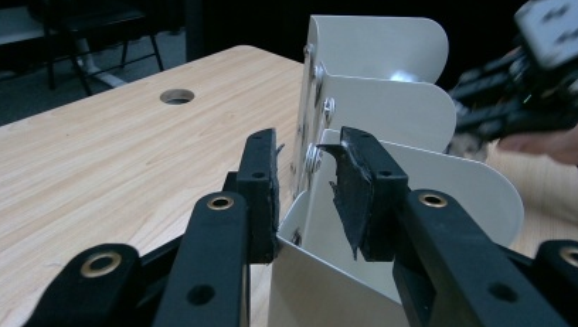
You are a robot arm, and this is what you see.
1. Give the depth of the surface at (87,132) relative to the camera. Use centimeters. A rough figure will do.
37
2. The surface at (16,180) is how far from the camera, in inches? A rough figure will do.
12
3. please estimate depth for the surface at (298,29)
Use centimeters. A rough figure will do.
121
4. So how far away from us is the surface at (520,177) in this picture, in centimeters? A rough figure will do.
38
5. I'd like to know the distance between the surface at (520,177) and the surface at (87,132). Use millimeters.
533
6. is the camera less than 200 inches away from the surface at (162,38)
Yes.
